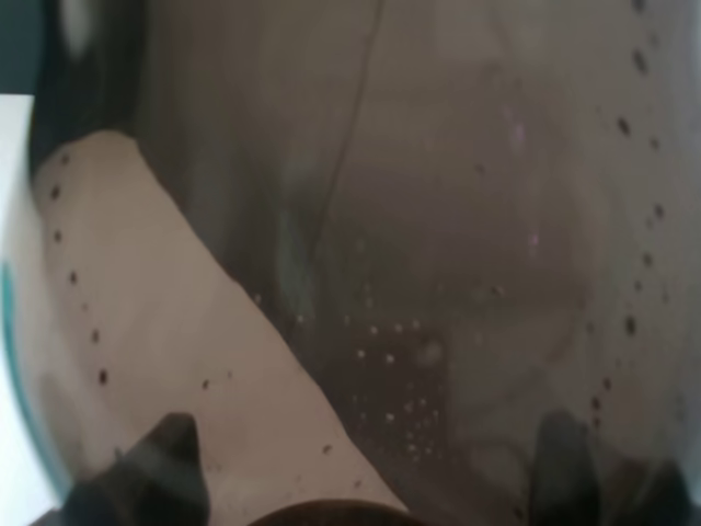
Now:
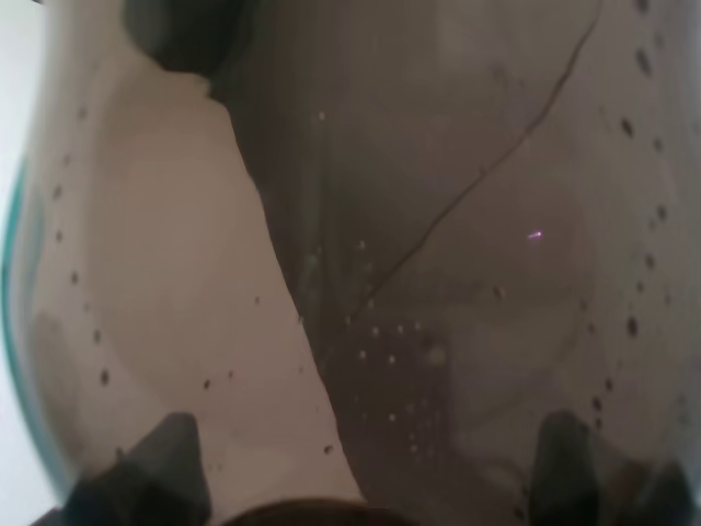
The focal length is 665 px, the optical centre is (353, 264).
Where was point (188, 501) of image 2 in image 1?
on the gripper
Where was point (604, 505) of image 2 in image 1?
on the gripper
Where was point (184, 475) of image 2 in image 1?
on the gripper
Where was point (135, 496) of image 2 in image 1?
on the gripper
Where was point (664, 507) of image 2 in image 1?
on the gripper
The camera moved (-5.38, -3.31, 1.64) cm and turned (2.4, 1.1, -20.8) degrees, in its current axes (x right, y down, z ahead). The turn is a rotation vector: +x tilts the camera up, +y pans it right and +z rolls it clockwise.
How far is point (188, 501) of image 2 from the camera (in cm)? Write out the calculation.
In image 1: it moves with the camera, so can't triangulate
Depth by eye ≈ 10.6 cm
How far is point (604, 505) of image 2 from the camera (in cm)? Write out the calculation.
In image 1: it moves with the camera, so can't triangulate
Depth by eye ≈ 8.8 cm
